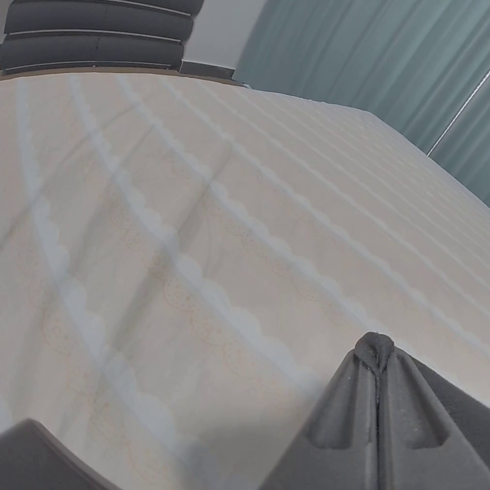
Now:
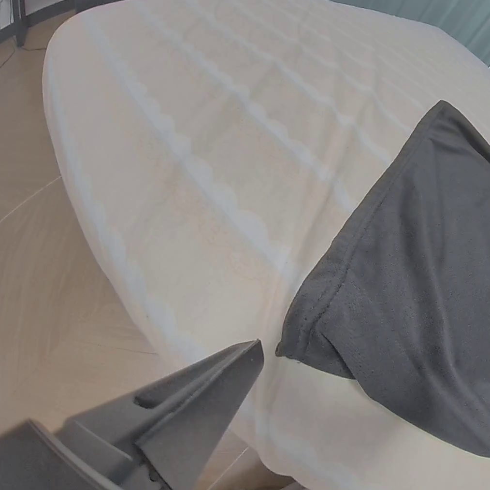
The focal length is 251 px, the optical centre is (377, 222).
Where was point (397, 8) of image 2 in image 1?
[332, 90]
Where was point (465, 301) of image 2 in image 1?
out of view
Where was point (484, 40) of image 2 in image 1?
[423, 122]
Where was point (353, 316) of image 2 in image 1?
out of view
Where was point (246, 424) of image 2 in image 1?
out of view
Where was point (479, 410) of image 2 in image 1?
out of view
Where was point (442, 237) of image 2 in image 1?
out of view
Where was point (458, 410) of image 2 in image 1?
out of view
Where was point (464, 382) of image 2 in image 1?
out of view
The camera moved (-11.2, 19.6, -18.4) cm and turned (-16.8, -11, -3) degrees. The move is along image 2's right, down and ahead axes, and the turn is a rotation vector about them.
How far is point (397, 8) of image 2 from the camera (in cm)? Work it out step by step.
Same point in image 1: (332, 90)
Lens distortion: too large to triangulate
Depth ≈ 138.2 cm
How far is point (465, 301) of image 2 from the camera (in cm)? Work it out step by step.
Same point in image 1: out of view, so can't triangulate
Depth ≈ 19.6 cm
